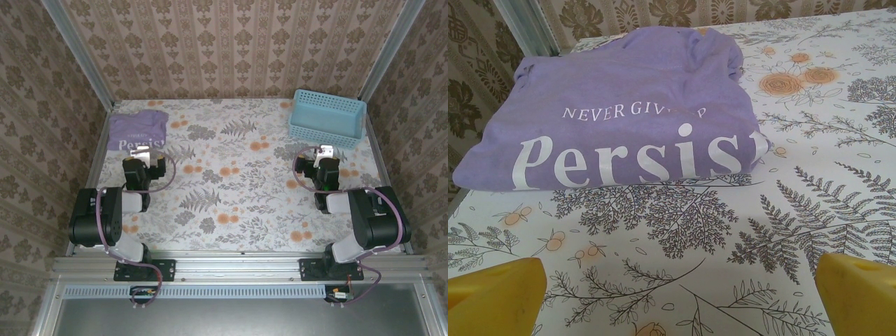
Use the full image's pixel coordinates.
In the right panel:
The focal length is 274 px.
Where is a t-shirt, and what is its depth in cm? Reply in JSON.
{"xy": [630, 132], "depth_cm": 19.8}
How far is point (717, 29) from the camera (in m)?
0.373
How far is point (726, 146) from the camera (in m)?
0.183
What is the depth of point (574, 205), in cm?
20.9
